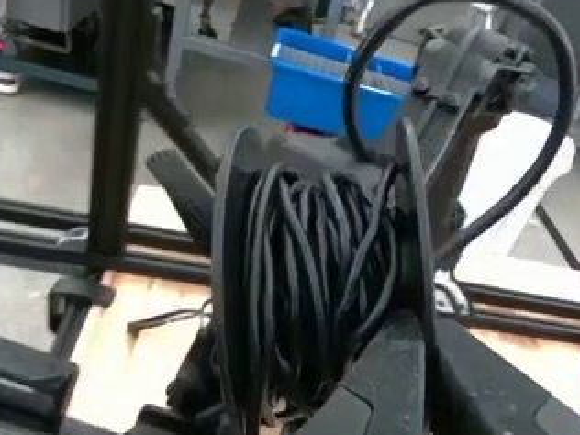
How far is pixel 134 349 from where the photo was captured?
0.613 m

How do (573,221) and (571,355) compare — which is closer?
(571,355)

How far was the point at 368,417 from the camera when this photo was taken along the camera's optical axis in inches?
2.60

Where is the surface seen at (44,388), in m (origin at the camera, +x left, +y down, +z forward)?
(0.064, 0.046, 0.166)

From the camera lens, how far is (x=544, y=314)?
0.800m

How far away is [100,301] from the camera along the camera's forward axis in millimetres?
650

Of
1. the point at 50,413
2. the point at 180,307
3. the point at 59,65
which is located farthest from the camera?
the point at 59,65

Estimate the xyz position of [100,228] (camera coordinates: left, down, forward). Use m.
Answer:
(0.200, 0.012, 0.668)

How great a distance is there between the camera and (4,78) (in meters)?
2.559

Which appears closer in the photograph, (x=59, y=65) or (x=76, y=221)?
(x=76, y=221)

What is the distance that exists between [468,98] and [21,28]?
2570 mm

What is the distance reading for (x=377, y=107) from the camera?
2.060 metres

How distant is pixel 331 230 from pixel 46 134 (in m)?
2.450

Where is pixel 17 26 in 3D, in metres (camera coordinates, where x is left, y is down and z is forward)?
(1.075, -0.761, 2.554)

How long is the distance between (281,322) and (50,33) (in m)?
2.778

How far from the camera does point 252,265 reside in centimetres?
11.2

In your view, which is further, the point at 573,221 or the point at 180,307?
the point at 573,221

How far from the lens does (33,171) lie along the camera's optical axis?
2.156m

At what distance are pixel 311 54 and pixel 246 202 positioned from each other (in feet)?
7.389

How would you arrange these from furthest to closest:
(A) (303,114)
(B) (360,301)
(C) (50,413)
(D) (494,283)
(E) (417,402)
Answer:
1. (A) (303,114)
2. (D) (494,283)
3. (C) (50,413)
4. (B) (360,301)
5. (E) (417,402)

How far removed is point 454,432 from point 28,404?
0.129 metres

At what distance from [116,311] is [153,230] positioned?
13.0 cm

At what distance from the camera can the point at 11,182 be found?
6.841 ft
